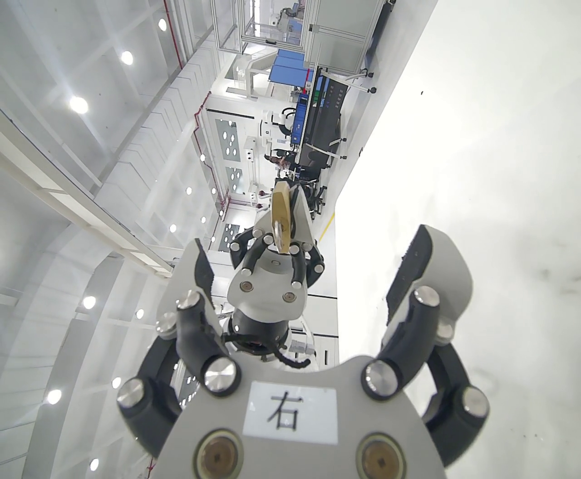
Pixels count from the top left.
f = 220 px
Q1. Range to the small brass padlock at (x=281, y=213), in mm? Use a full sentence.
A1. The distance from the camera to the small brass padlock at (x=281, y=213) is 156 millimetres.

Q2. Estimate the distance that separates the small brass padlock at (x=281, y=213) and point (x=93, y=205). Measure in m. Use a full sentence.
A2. The 3D distance between the small brass padlock at (x=281, y=213) and point (x=93, y=205) comes to 3.090 metres.

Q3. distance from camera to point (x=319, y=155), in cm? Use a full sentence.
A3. From the viewpoint of this photo, point (x=319, y=155) is 406.8 centimetres away.

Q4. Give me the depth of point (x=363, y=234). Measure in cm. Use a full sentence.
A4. Point (x=363, y=234) appears at a camera distance of 43.1 centimetres.

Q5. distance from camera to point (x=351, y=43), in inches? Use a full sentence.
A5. Measured from the camera, point (x=351, y=43) is 104.2 inches away.

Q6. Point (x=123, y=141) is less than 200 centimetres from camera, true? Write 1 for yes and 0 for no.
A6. 0

